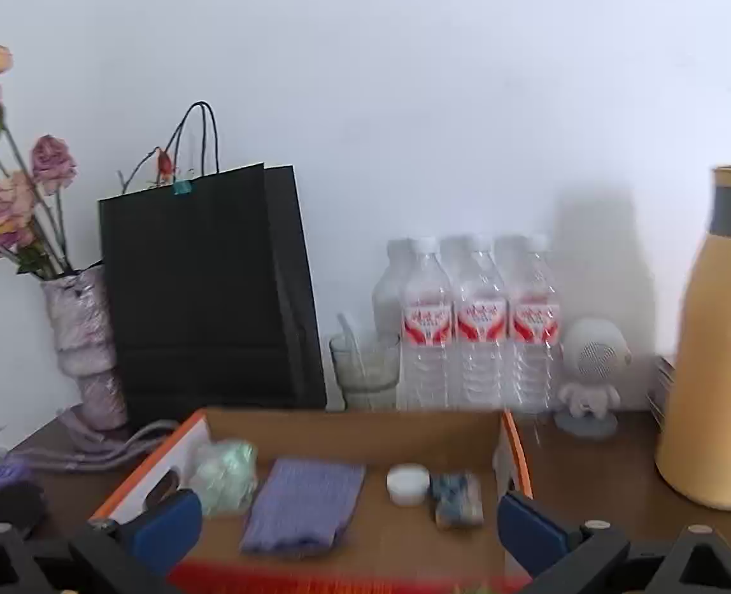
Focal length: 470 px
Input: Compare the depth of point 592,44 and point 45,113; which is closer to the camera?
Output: Point 592,44
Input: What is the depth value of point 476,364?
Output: About 527 mm
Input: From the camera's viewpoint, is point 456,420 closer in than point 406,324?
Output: Yes
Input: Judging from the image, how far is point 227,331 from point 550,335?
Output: About 359 mm
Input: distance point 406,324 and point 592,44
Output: About 416 mm
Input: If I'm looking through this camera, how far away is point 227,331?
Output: About 513 mm
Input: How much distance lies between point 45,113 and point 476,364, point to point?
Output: About 770 mm
